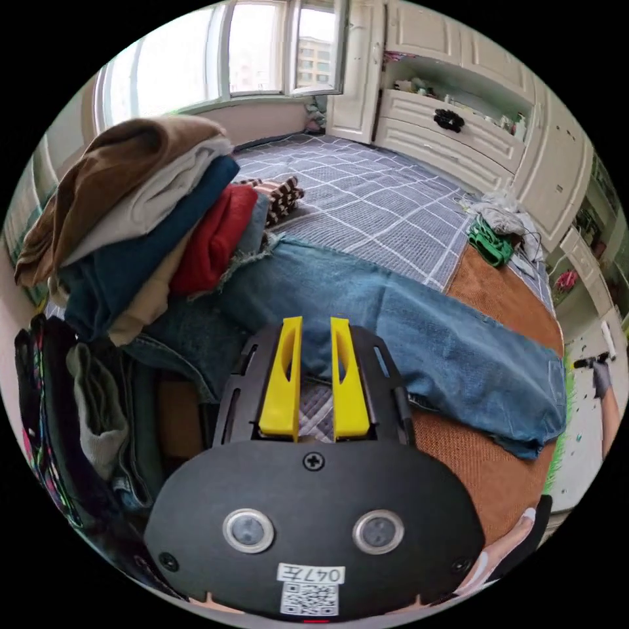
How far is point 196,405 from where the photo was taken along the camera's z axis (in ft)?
0.80

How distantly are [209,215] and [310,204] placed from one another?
23.33 inches

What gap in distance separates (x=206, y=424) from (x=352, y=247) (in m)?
0.57

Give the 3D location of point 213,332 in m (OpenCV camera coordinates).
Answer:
(-0.137, 0.016, 0.225)

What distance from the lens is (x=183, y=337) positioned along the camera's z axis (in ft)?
0.65

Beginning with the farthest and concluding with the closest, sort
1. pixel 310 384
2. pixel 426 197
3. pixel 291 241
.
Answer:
pixel 426 197 > pixel 291 241 > pixel 310 384

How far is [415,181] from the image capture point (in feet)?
3.39

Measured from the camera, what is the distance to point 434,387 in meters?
0.32

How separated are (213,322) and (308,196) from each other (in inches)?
30.02

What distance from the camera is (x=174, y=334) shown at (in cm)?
19.3

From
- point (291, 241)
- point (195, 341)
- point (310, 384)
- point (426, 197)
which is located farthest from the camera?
point (426, 197)

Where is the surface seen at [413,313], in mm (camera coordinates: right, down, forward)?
(238, -17, 411)

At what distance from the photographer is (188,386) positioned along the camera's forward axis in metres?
0.25

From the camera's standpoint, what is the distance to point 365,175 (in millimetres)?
948

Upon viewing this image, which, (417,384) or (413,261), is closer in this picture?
(417,384)

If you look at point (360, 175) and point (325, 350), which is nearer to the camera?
point (325, 350)

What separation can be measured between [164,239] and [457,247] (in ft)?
3.08

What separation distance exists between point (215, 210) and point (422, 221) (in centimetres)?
85.9

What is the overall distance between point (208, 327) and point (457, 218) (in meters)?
1.29

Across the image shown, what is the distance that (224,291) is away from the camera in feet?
0.83

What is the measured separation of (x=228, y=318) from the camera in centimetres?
25.4

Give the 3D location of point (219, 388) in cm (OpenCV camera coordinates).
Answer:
(-12.8, 9.0, 21.6)

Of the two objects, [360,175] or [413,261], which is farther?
[360,175]
